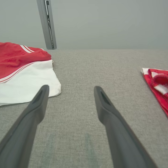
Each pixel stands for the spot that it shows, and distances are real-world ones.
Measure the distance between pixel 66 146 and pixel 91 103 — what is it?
7.6cm

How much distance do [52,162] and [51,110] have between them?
7.0 centimetres

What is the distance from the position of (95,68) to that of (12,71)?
0.19m

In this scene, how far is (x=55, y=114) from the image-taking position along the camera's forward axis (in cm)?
17.3

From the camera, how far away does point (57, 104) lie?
186mm

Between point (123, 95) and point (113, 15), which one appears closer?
point (123, 95)

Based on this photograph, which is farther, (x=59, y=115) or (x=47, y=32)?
(x=47, y=32)

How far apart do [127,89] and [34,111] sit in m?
0.18

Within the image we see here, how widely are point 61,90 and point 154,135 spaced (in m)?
0.15

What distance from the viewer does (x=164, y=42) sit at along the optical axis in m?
0.63

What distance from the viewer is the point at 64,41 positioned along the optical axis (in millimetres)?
642

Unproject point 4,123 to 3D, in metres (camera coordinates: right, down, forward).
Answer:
(-0.118, 0.059, 0.159)

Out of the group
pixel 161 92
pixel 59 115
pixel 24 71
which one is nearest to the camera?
pixel 59 115

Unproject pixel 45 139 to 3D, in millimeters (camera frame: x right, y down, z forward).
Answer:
(-50, 72, 145)

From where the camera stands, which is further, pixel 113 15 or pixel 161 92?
pixel 113 15

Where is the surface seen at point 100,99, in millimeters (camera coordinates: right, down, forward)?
(13, 12, 90)

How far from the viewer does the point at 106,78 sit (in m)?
0.24

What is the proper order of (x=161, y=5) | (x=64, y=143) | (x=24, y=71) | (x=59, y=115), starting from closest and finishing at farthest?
(x=64, y=143) → (x=59, y=115) → (x=24, y=71) → (x=161, y=5)

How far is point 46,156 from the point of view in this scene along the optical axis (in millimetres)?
131

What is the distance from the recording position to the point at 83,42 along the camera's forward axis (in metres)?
0.64

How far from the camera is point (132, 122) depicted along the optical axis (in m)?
0.17

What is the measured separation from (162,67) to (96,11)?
0.42 meters

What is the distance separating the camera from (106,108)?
0.271 feet
